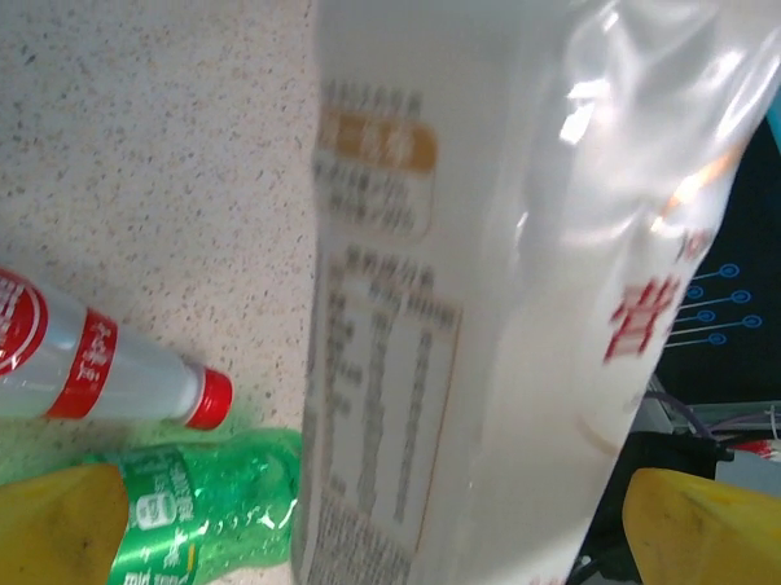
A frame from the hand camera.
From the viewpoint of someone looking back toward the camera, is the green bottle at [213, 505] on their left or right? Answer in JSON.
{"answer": "right"}
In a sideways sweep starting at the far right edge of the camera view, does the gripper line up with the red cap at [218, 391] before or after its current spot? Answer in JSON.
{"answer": "after"}
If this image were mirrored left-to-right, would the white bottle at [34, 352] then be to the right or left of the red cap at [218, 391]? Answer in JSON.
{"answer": "right"}
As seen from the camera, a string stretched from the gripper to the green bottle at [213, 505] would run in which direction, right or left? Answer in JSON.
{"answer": "left"}
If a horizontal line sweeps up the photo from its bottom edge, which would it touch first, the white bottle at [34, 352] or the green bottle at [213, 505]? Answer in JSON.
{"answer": "the green bottle"}
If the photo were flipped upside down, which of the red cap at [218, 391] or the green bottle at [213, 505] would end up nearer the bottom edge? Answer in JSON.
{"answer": "the red cap"}
